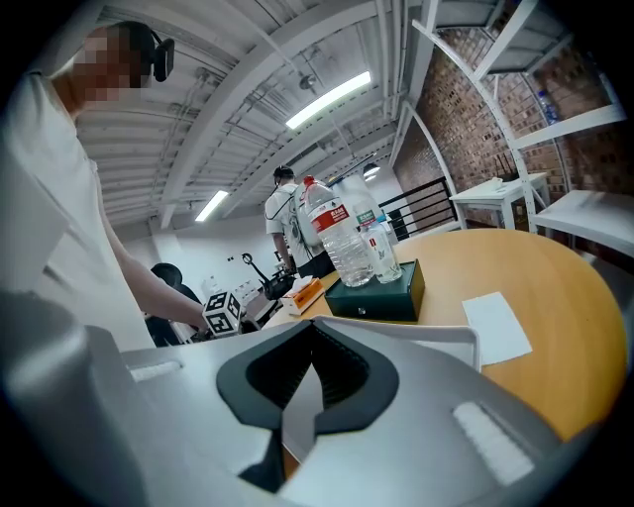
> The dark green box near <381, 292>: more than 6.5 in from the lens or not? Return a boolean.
true
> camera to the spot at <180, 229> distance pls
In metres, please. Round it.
about 2.84 m
